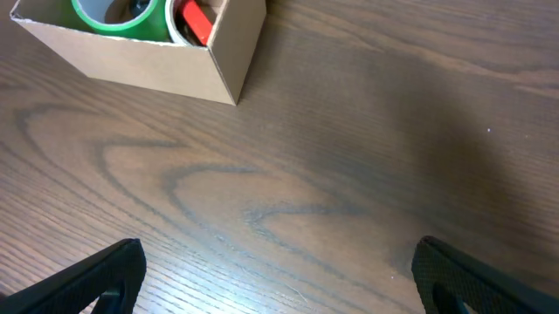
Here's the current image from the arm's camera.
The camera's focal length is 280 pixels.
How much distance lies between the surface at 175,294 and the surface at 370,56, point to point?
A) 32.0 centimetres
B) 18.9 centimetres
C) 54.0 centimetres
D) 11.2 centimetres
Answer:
A) 32.0 centimetres
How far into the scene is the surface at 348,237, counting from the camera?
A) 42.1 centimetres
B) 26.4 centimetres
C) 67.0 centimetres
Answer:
B) 26.4 centimetres
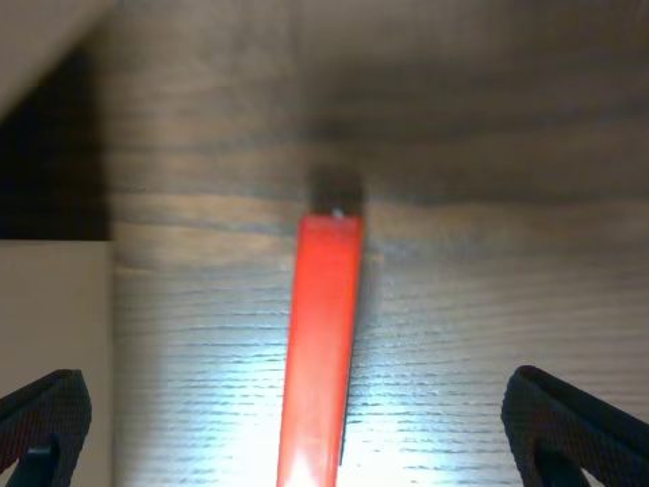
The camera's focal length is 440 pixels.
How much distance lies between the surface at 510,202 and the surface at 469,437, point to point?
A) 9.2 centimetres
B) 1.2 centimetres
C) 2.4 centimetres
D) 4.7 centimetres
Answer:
A) 9.2 centimetres
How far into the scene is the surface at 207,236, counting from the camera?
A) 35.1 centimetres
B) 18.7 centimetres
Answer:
B) 18.7 centimetres
